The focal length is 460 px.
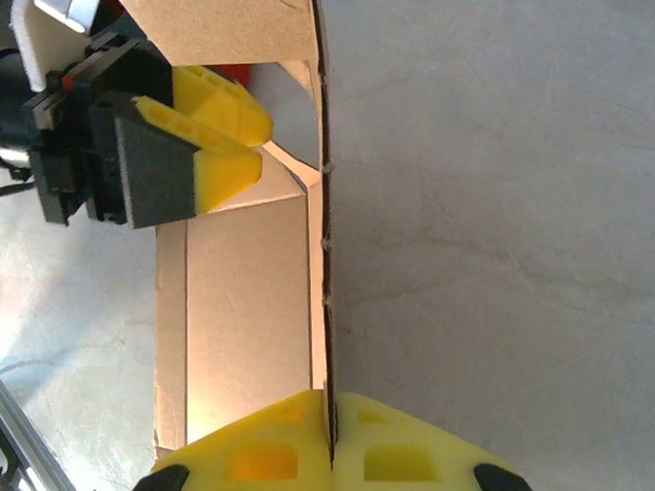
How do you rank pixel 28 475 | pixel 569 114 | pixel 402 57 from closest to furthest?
pixel 569 114 → pixel 402 57 → pixel 28 475

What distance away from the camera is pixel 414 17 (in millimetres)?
310

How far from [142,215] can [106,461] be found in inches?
12.38

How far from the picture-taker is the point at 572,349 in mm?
240

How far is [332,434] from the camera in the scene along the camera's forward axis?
7.1 cm

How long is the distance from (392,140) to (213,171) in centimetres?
14.4

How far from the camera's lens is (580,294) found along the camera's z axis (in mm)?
241

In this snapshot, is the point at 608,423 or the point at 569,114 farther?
the point at 569,114

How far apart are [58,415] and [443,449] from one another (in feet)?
1.67

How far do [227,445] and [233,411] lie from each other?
8.46 inches

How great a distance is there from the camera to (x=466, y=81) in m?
0.29

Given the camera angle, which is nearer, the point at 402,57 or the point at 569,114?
the point at 569,114

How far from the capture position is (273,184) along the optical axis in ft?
0.97

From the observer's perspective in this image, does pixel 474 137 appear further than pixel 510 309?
Yes

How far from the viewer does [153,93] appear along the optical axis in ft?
0.81

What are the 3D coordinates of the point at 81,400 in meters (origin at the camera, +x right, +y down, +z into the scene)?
(-0.242, 0.153, 0.443)

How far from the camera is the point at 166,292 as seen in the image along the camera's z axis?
291 millimetres

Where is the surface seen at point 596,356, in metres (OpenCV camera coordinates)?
(0.139, 0.057, 0.235)

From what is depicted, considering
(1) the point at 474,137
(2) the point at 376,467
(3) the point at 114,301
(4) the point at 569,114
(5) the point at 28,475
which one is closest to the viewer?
(2) the point at 376,467

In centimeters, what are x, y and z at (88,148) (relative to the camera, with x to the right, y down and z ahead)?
(-10.8, -4.4, 20.3)

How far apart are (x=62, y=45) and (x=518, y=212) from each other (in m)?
0.25

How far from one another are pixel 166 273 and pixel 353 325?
0.13m

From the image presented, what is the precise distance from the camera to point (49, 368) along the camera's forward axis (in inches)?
18.78
